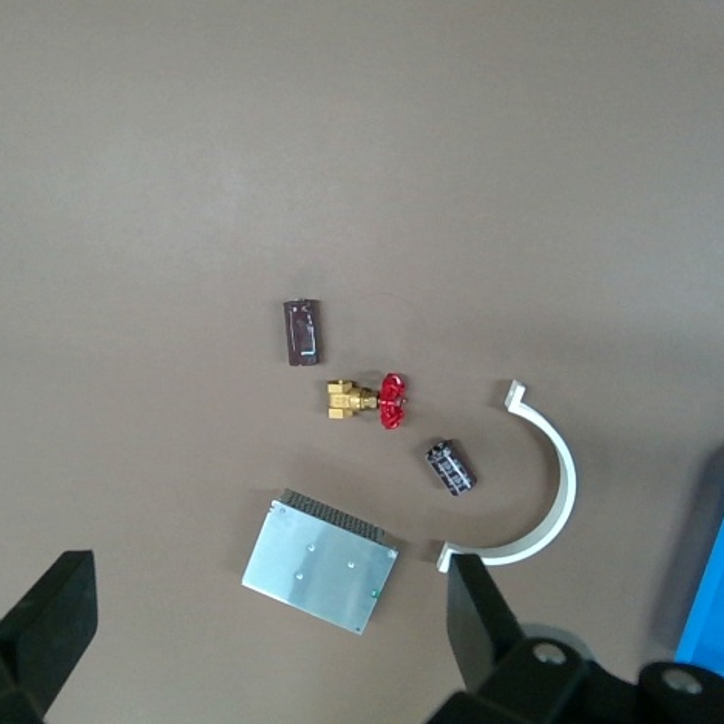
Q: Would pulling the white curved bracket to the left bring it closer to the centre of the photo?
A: yes
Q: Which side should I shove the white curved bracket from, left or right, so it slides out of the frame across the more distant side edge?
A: right
